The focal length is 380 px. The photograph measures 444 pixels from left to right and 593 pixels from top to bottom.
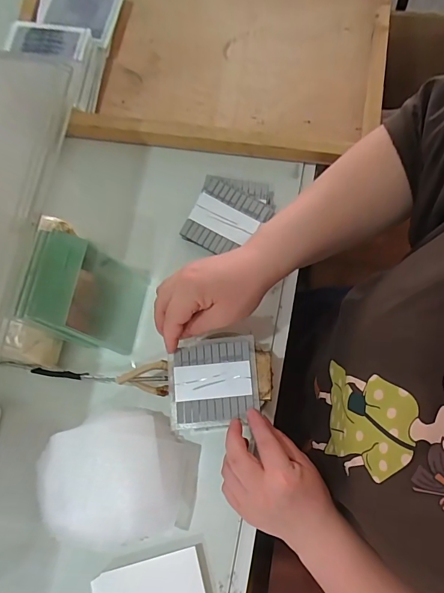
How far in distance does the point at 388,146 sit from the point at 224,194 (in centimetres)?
19.9

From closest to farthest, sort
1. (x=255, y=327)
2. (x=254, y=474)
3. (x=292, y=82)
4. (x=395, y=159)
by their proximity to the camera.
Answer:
(x=254, y=474) < (x=395, y=159) < (x=255, y=327) < (x=292, y=82)

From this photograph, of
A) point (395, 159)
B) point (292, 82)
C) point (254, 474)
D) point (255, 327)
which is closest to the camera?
point (254, 474)

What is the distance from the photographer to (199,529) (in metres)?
0.363

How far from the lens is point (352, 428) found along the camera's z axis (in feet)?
0.963

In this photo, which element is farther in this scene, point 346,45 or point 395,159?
point 346,45

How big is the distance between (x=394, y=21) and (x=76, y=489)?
3.716 feet

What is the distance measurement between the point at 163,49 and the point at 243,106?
145mm

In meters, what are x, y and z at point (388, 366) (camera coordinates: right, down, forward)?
(0.134, 0.059, 0.278)

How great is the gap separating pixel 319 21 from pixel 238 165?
249 mm

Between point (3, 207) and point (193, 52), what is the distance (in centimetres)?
35.7

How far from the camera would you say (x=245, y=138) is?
522 mm

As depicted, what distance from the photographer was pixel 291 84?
0.581m

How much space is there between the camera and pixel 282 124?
550 mm

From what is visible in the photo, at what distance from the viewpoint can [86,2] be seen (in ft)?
2.123

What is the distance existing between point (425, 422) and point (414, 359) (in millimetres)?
47

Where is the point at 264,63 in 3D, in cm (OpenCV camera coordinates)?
(7.1, -29.6, 60.3)

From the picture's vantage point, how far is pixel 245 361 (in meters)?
0.384

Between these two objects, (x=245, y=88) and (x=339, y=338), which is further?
(x=245, y=88)

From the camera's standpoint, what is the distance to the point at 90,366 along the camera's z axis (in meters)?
0.458

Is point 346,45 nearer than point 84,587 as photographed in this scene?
No

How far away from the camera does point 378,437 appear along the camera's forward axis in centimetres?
26.3

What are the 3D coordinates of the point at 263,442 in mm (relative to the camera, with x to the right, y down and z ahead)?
(40, 139, 327)
